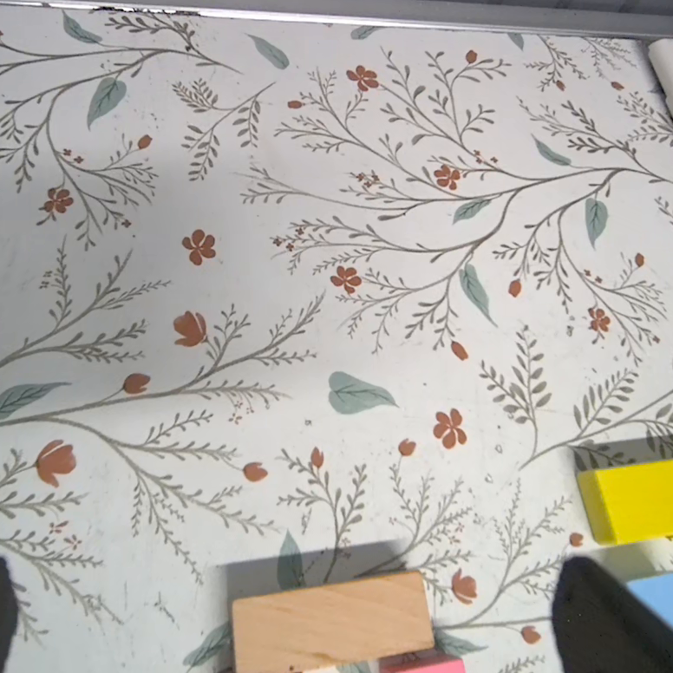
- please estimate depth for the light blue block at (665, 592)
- 9.6 in or so.
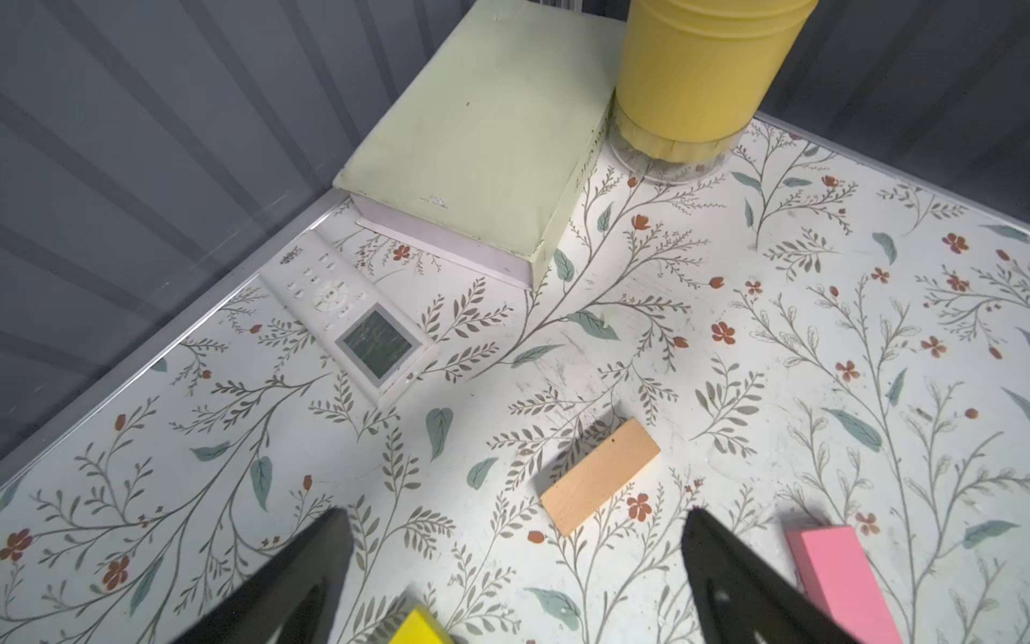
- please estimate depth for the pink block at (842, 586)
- 7.3 in or so.
